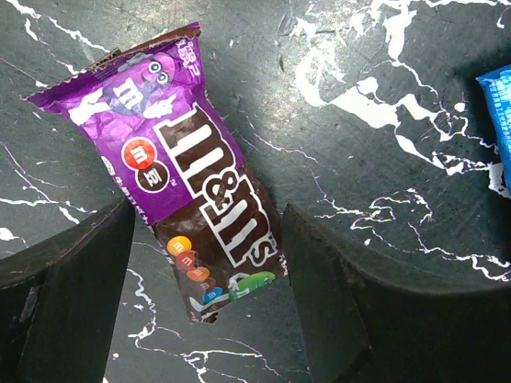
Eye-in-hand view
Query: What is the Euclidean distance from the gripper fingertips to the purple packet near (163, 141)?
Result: 0.040 m.
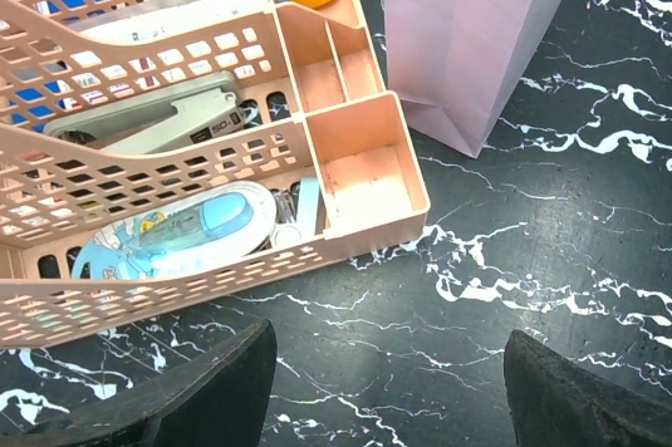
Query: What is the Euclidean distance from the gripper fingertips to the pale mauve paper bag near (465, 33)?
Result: 0.194 m.
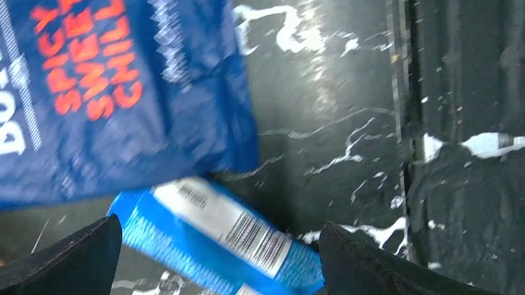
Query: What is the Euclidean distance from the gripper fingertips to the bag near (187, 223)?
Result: 0.044 m.
